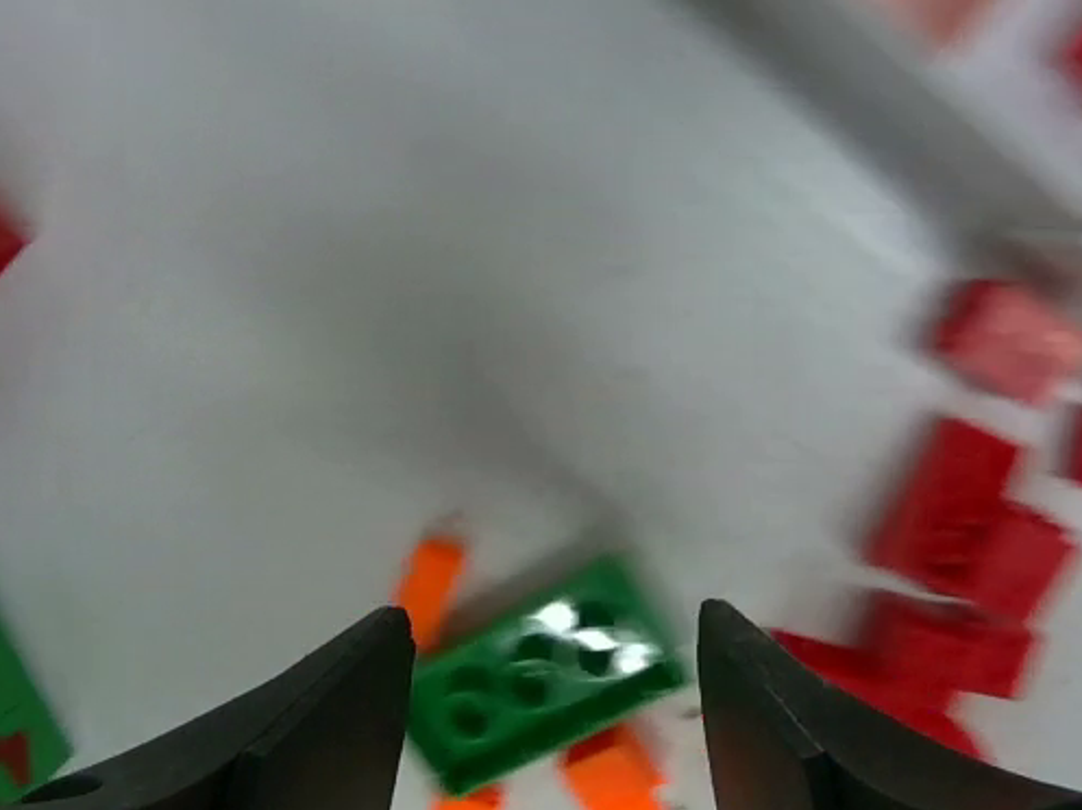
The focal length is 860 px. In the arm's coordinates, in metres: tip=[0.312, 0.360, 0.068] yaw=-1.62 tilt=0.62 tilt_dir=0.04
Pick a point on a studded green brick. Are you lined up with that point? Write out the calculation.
Studded green brick: pixel (547, 680)
Spot straight below the gripper: (571, 553)
Error right in the picture ≈ -0.006 m
Error up in the picture ≈ -0.027 m
Picture right, in the arm's axes = (cos(yaw), sin(yaw)) = (cos(-1.62), sin(-1.62)) = (-0.049, -0.999)
Picture up, in the arm's axes = (-sin(yaw), cos(yaw)) = (0.999, -0.049)
Move = error right * picture right + error up * picture up = -0.006 * (-0.049, -0.999) + (-0.027) * (0.999, -0.049) = (-0.027, 0.007) m
Goal = tip + move = (0.312, 0.360) + (-0.027, 0.007) = (0.285, 0.367) m
Length of the move = sqrt((-0.027)^2 + 0.007^2) = 0.028 m
Lined up (within 0.02 m)? 0.028 >= 0.02, so no
